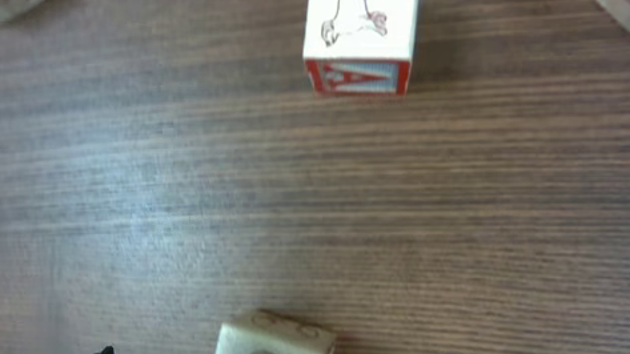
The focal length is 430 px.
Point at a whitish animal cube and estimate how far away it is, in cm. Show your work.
Location: (364, 9)
Edges: (305, 36), (414, 36)
Apparent size = 414 - 305 = 109 px
True size ≈ 2.9 cm
Distance = focal length × true size / apparent size = 430 × 2.9 / 109 = 11.4 cm
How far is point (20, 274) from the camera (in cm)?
17.3
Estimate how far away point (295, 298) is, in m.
0.146
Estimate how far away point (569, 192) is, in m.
0.129
